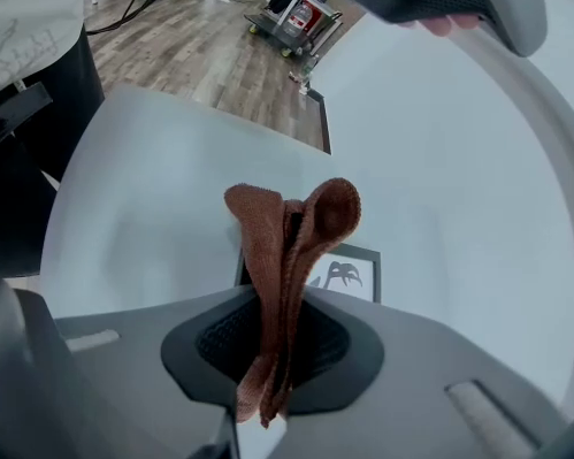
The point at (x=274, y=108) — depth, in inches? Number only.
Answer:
47.5
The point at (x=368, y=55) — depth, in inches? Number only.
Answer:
38.5
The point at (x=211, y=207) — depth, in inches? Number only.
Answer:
6.7
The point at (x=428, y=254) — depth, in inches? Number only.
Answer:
17.4
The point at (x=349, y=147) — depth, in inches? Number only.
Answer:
45.4
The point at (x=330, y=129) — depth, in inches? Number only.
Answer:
53.3
